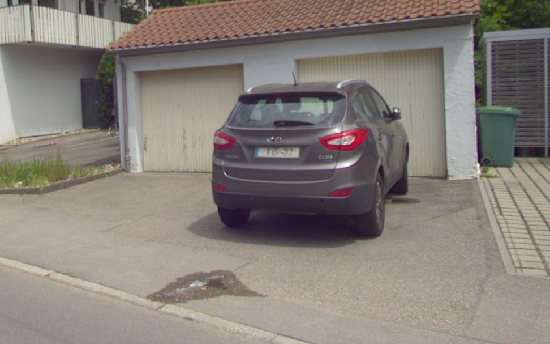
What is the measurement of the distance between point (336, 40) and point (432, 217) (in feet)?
12.5

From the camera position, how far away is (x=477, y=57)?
9426mm

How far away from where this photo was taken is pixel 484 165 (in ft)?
32.0

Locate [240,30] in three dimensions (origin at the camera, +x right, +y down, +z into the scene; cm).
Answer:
(-65, -259, 1056)

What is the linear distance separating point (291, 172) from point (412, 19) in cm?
456

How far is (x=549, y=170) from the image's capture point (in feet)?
35.5

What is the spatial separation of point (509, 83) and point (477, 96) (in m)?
3.42

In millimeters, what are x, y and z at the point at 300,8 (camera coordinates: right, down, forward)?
(477, -3093, 11089)

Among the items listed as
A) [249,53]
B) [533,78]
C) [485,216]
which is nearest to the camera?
[485,216]

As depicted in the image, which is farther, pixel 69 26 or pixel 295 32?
pixel 69 26

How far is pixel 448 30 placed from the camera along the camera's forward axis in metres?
9.42

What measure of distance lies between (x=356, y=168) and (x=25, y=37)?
50.5ft

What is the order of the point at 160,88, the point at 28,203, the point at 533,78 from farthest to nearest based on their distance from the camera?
the point at 533,78 → the point at 160,88 → the point at 28,203

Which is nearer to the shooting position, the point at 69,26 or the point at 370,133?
the point at 370,133

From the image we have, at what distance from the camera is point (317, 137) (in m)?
5.77

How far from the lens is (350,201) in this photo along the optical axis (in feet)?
18.8

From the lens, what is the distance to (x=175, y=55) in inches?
423

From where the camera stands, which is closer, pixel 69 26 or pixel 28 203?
pixel 28 203

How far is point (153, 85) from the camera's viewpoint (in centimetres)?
1127

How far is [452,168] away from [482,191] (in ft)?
4.14

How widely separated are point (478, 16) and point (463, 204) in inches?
118

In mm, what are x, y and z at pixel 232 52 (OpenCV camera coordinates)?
(-779, -2152, 10415)

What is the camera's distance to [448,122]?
9.91 metres
